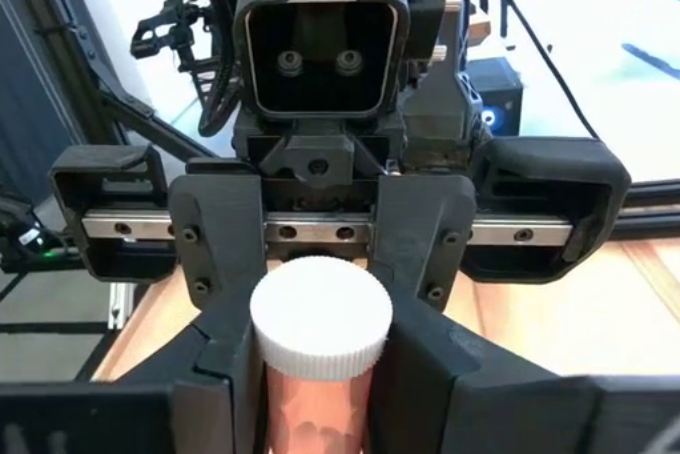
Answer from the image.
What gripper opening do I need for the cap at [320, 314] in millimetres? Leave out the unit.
25
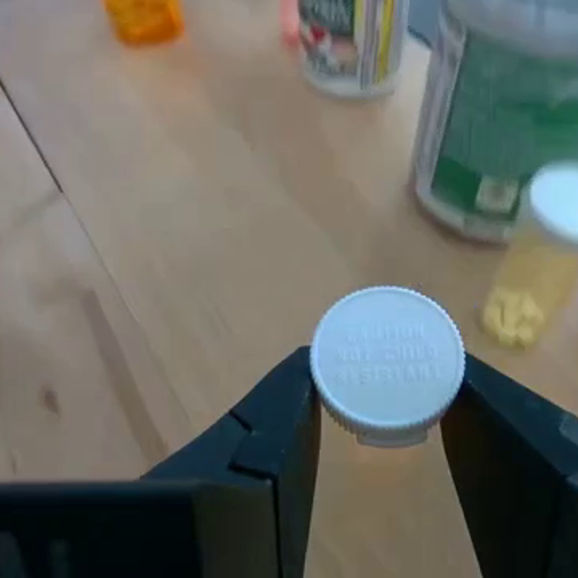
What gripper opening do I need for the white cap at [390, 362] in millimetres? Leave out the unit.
26
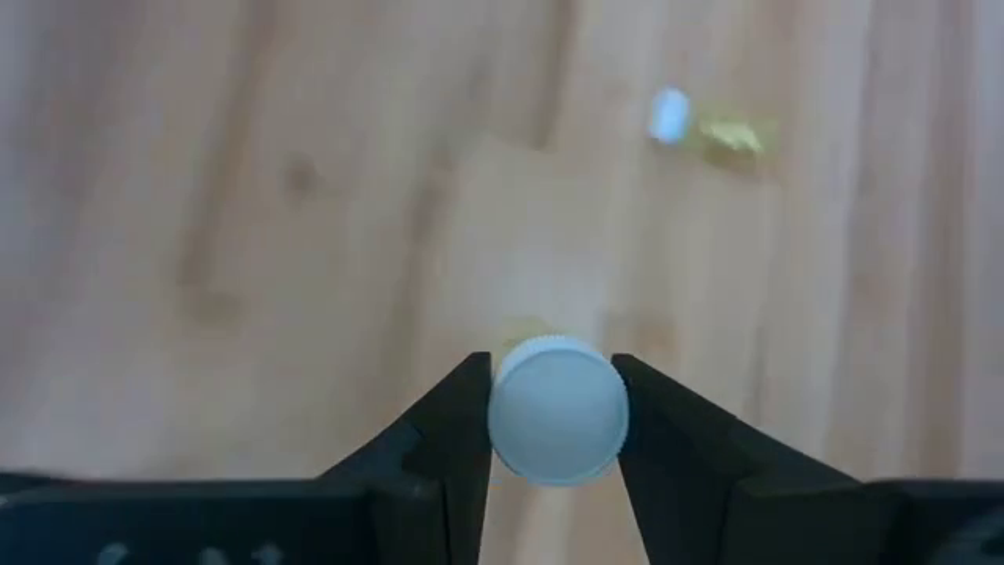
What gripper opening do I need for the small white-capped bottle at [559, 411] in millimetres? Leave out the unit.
24
